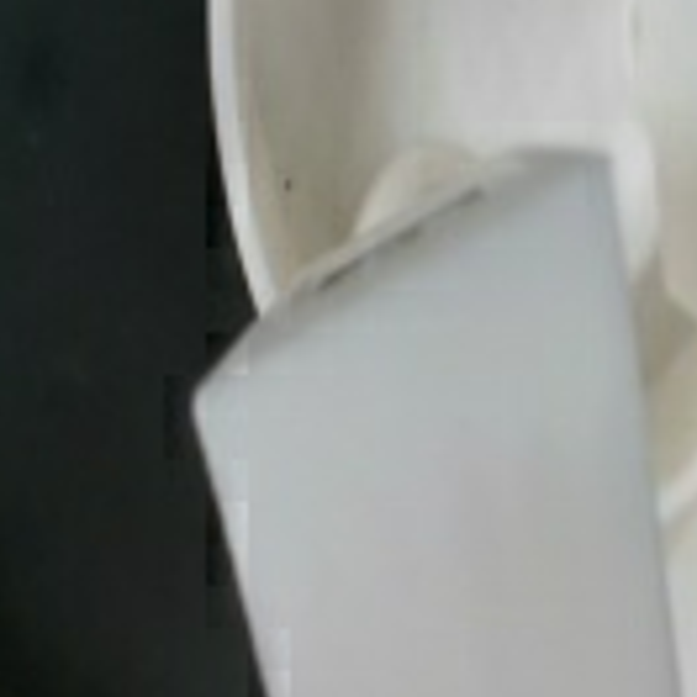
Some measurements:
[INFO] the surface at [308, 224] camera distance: 15.7 cm
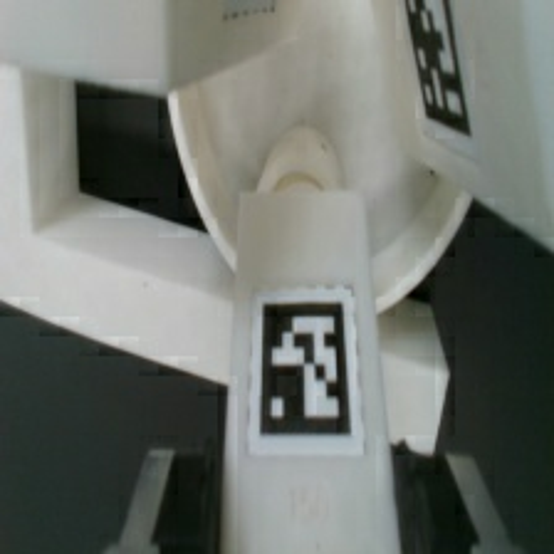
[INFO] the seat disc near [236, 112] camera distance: 14.5 cm
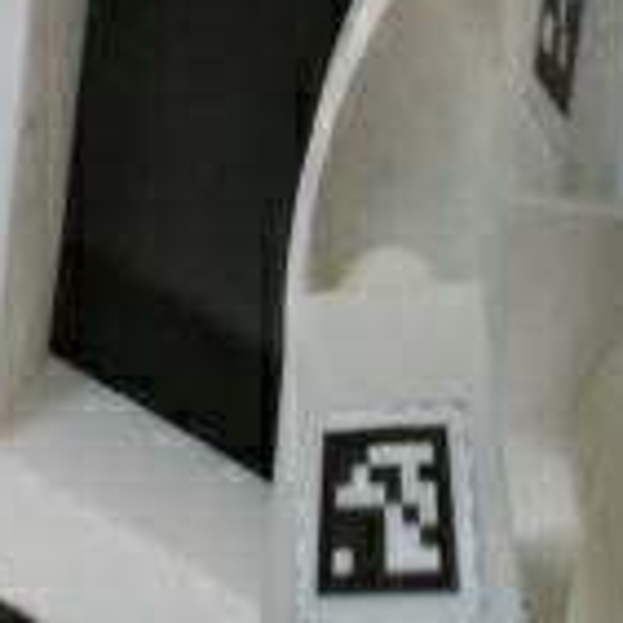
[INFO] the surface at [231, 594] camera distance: 14.5 cm
